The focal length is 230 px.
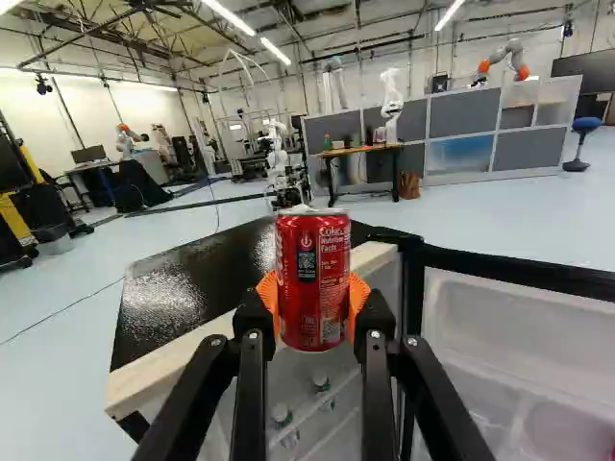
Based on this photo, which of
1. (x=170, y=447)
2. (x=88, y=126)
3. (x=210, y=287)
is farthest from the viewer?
(x=88, y=126)

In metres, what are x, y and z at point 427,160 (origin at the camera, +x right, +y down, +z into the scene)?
(1.619, -1.180, 3.384)

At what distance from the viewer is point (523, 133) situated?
3.02m

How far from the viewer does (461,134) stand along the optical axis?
10.371 feet

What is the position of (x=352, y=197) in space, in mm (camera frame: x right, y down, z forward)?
(540, -671, 3563)

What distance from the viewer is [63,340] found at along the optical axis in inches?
57.60

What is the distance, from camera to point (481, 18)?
6037 millimetres

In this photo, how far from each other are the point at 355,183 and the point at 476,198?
1.69m

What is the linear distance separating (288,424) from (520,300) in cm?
46.6

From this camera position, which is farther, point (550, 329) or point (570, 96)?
point (570, 96)

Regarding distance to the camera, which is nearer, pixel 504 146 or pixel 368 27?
pixel 504 146

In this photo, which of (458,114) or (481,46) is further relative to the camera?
(481,46)

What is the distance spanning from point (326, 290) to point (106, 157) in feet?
23.40

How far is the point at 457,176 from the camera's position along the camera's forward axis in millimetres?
3404

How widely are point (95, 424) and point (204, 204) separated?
402.3 cm

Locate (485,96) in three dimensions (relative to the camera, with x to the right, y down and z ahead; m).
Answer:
(2.175, -1.868, 2.922)

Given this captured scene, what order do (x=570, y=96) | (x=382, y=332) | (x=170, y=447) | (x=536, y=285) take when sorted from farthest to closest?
(x=570, y=96), (x=536, y=285), (x=382, y=332), (x=170, y=447)

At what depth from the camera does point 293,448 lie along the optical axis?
18.86 inches

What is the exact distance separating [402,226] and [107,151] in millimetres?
7241

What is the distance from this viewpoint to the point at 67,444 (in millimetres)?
877

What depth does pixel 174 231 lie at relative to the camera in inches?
126.75

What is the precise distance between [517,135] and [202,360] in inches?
168.90

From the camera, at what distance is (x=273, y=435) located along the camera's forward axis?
0.44m
